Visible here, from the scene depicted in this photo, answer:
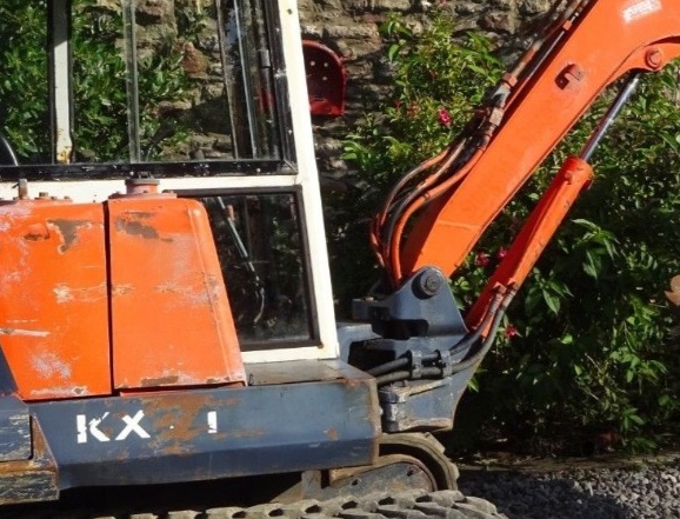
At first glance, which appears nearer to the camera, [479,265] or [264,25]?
[264,25]

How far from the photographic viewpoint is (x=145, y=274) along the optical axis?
12.7 feet

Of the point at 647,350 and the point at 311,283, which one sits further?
the point at 647,350

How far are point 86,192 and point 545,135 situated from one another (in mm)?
1593

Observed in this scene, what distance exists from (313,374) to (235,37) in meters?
1.08

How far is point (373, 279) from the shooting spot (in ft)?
21.9

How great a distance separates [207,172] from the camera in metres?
4.11

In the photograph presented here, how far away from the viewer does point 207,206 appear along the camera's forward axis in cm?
411

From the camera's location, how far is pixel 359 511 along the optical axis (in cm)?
405

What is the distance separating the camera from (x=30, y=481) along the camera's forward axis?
378 cm

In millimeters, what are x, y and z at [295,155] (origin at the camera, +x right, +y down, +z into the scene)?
(-133, -312, 4137)

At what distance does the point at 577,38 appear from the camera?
4699mm

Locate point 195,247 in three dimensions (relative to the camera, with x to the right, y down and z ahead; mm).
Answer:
(-410, -33, 3914)

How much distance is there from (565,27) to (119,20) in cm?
152

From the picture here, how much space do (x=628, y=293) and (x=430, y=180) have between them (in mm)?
2325

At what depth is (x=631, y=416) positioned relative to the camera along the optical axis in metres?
6.86

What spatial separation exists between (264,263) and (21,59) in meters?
1.03

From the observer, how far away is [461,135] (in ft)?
15.6

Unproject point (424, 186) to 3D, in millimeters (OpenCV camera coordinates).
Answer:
(281, -243, 4560)

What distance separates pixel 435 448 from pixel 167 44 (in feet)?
5.16

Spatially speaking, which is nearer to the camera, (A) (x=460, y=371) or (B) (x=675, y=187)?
(A) (x=460, y=371)
